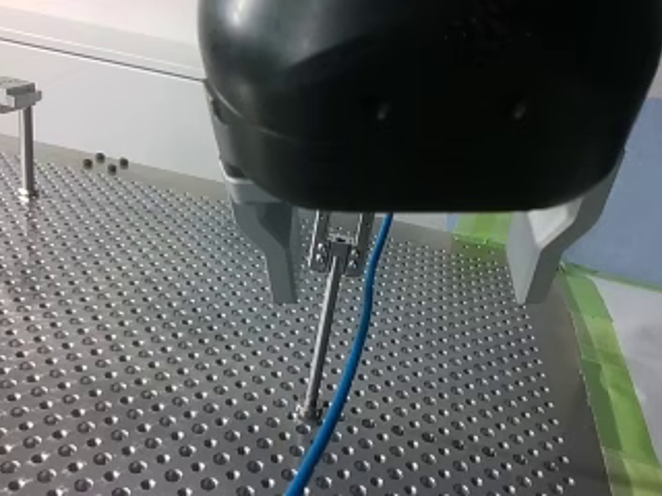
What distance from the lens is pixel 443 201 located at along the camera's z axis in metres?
0.095

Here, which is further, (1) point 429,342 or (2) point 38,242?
(2) point 38,242

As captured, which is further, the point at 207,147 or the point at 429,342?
the point at 207,147

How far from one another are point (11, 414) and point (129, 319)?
122 millimetres

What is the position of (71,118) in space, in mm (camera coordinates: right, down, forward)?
(-505, -251, 1262)

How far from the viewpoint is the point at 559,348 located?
548 millimetres

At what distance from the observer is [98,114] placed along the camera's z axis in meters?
1.253

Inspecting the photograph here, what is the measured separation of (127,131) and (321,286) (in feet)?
2.717

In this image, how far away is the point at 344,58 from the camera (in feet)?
0.257

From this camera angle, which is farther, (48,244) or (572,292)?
(572,292)

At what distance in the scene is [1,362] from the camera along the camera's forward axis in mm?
410

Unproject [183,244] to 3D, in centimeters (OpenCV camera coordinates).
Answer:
(-14.2, -0.3, 61.2)

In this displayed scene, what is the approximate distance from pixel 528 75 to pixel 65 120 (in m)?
1.323

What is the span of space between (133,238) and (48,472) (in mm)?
303

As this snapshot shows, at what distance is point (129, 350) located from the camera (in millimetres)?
442

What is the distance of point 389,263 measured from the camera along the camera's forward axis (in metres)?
0.654

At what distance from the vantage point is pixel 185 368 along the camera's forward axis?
1.422ft
